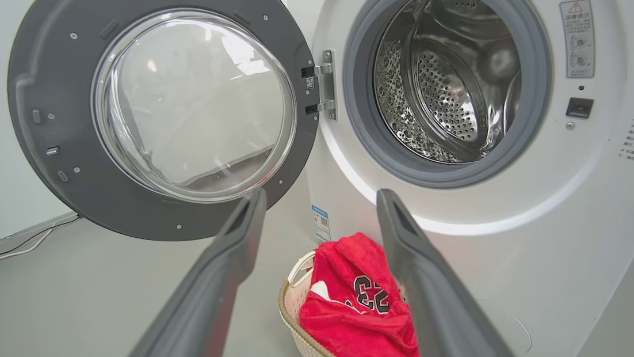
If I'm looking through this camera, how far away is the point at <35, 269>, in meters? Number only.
0.835
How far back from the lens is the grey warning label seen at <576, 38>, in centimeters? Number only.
30.9
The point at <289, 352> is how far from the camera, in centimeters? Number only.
56.1
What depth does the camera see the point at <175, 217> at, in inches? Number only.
18.1
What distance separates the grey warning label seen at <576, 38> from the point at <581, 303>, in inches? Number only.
13.6
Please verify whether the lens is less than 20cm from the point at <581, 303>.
nope
